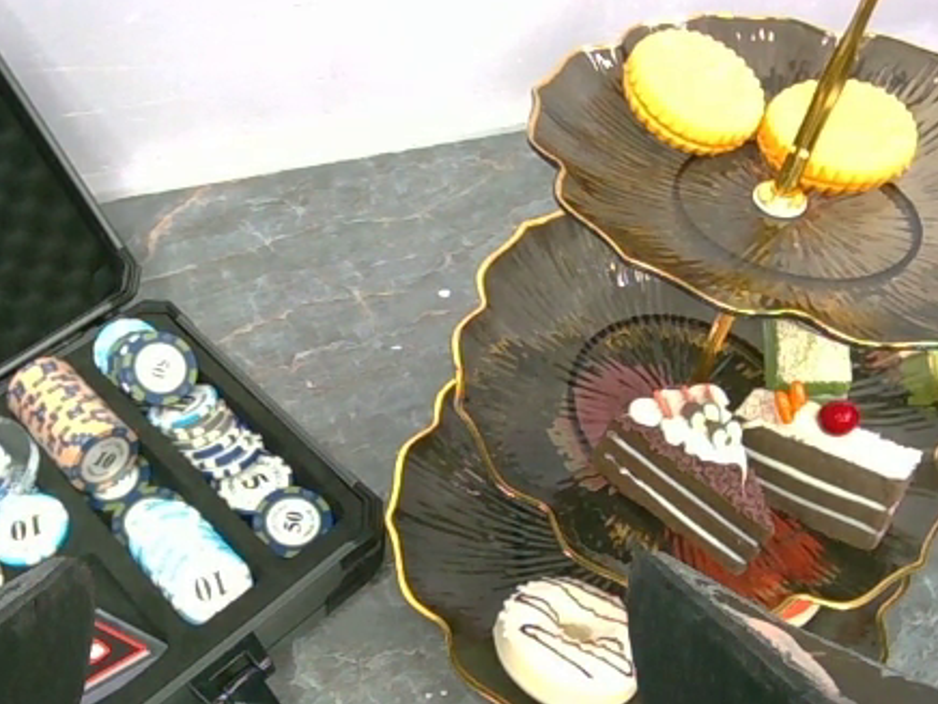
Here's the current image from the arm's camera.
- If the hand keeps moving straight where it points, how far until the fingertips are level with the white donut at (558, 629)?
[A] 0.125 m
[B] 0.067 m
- [A]
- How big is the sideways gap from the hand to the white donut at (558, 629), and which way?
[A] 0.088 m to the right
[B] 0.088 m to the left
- [A]
